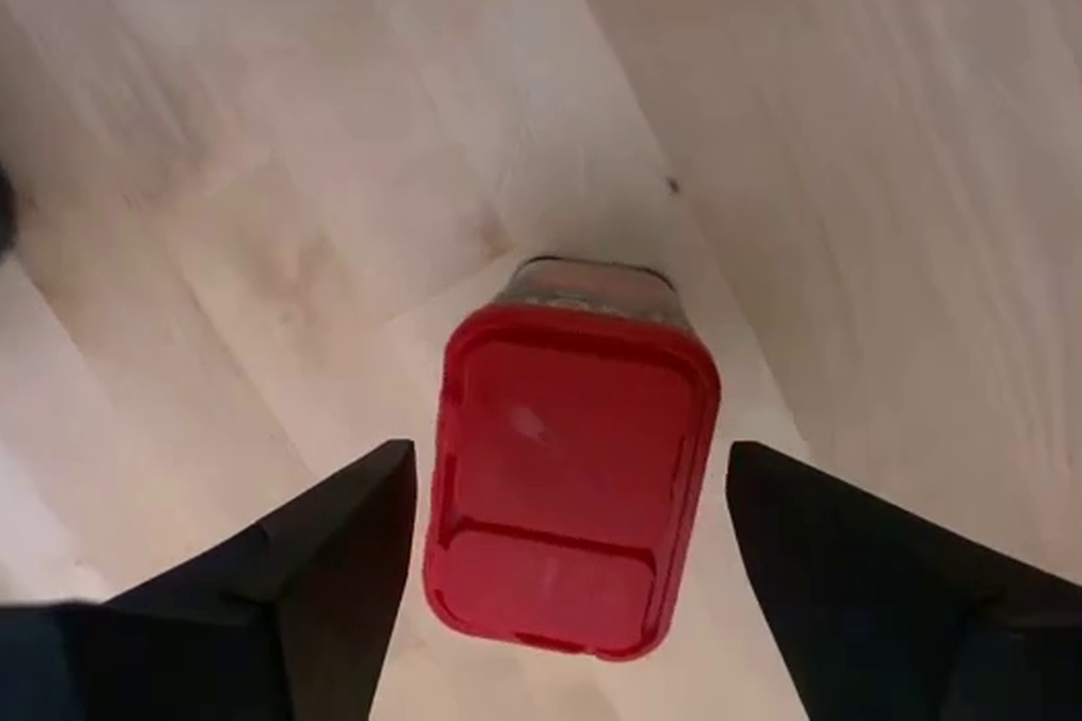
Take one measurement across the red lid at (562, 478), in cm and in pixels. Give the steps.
Actual size ~ 4.5 cm
Edges: (437, 457), (695, 502)
Apparent size = sqrt((695 - 437)**2 + (502 - 457)**2) = 262 px
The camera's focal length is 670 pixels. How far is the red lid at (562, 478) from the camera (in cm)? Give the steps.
Depth = focal length * actual size / apparent size = 670 * 4.5 / 262 = 11.5 cm
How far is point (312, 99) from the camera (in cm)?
18.4
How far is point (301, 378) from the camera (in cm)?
20.6
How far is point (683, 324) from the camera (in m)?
0.123
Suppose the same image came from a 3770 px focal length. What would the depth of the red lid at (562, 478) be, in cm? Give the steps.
Depth = focal length * actual size / apparent size = 3770 * 4.5 / 262 = 64.8 cm
